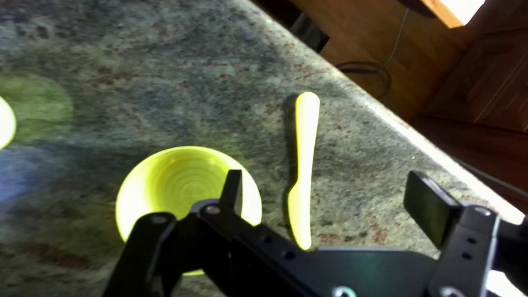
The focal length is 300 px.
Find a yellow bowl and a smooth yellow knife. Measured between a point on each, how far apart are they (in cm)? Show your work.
Yellow bowl: pixel (176, 178), depth ≈ 29.4 cm
Smooth yellow knife: pixel (307, 103), depth ≈ 30.1 cm
Offset across the image ≈ 14.8 cm
Depth offset = 30.1 − 29.4 = 0.7 cm
Total distance = √(offset across the image² + depth offset²) = √(14.8² + 0.7²) = 14.8 cm
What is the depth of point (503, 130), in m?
0.862
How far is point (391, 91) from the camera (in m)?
1.265
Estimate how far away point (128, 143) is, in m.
0.285
